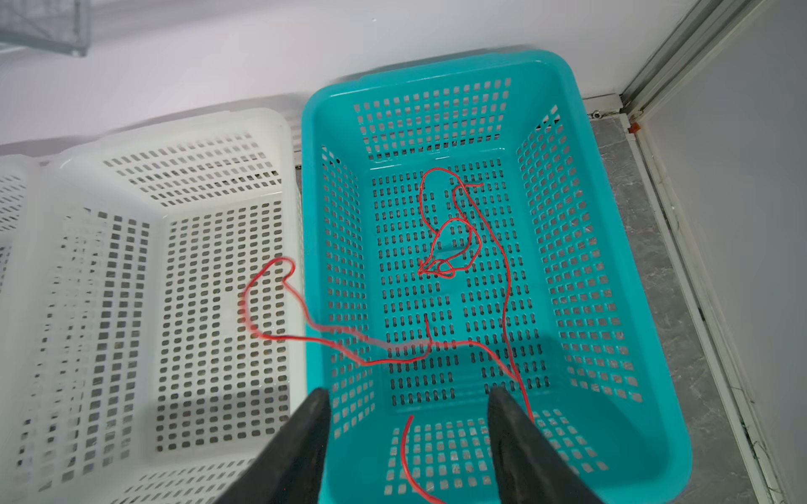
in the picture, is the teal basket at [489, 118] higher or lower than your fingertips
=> The teal basket at [489, 118] is higher in the picture.
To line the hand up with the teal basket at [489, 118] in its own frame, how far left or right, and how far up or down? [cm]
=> Move the gripper 9.7 cm right and 6.0 cm up.
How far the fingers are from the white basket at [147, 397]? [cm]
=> The gap is 38.6 cm.
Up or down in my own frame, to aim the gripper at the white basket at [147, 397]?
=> It's down in the gripper's frame.
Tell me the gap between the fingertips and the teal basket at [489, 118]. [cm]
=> 30.9 cm in a straight line.
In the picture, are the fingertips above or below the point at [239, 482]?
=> In the picture, the fingertips are above the point at [239, 482].
